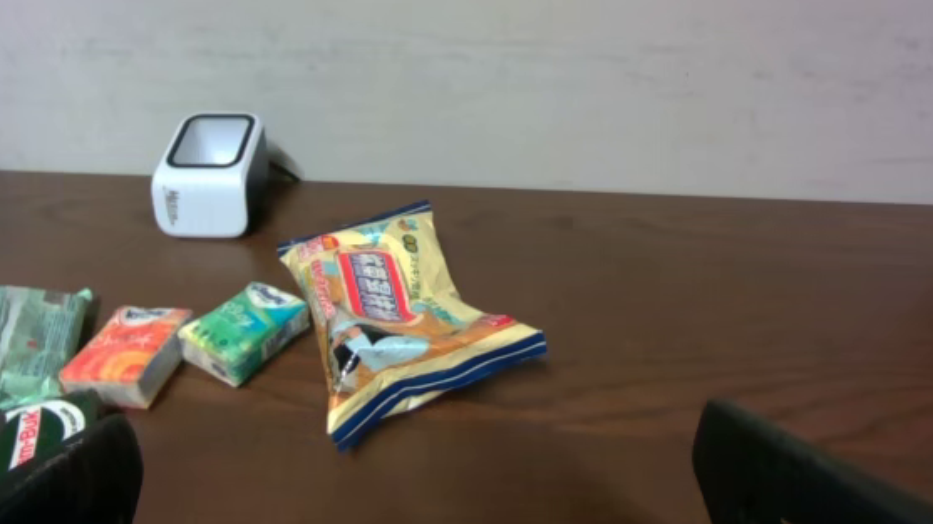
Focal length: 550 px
### With a gradient filter shading the upper part of the frame, which of the dark round-labelled pack or the white scanner receives heavier shading?
the white scanner

### If this photo were mirrored left to right, would the orange box near <128, 357> end up on the right half?
yes

### Looking at a transparency of this image from its reverse side, is the dark round-labelled pack to the right or left?
right

### Which side of the small green packet near <253, 332>, left or right, should a spoon go if it must sit between the small green packet near <253, 332> and the dark round-labelled pack in the picture?
left

